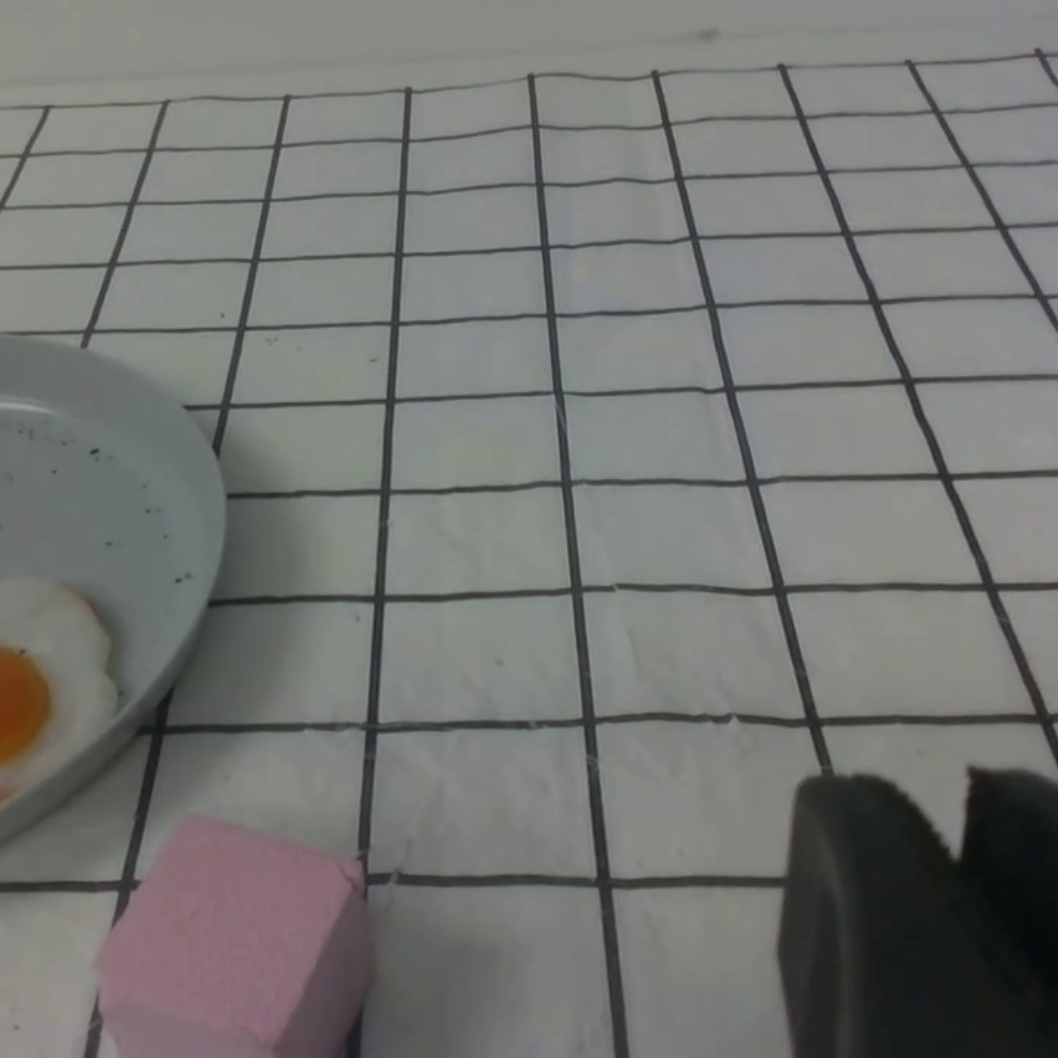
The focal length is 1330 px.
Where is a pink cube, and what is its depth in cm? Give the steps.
Position in the image: (232, 933)
Edges: (109, 936), (372, 936)
Apparent size = 372 - 109 = 263 px
Physical size ≈ 4.6 cm
Depth = focal length × physical size / apparent size = 1330 × 4.6 / 263 = 23.3 cm
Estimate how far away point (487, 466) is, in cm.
35.5
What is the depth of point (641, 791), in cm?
27.6
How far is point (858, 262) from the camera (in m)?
0.414
